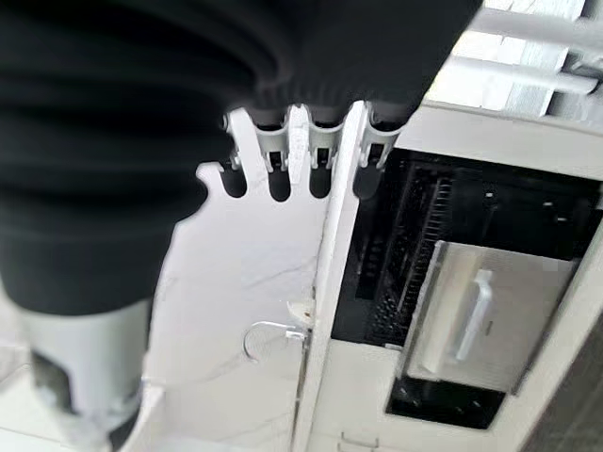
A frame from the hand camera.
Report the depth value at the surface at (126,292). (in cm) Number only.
6.6
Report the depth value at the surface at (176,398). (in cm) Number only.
112.8
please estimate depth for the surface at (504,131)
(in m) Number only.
0.493
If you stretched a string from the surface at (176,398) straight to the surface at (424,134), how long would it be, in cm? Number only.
119.0
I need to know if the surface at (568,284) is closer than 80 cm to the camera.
Yep.
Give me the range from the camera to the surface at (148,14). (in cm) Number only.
4.6
